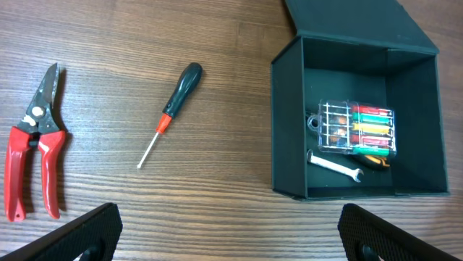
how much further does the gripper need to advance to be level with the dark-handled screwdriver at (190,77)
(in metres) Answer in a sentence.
Only counting the approach direction, the dark-handled screwdriver at (190,77) is forward of the fingertip plane by 0.216 metres.
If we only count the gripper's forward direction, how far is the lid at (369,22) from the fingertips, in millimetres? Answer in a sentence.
Counting only the direction the gripper points, the lid at (369,22) is ahead of the jaw tips by 262 millimetres.
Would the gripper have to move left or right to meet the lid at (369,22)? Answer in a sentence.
Horizontally, the lid at (369,22) is offset from the gripper to the right.
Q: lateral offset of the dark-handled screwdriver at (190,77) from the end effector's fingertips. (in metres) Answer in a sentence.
Centering the tool tip on the dark-handled screwdriver at (190,77) calls for a sideways translation of 0.050 metres to the left.
